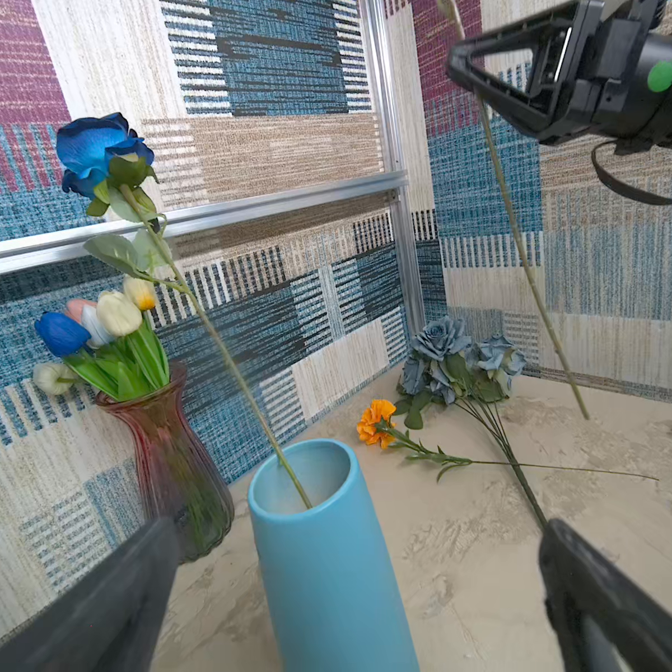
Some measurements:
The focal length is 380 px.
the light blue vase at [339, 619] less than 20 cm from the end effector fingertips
Yes.

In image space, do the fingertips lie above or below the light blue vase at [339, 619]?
Above.

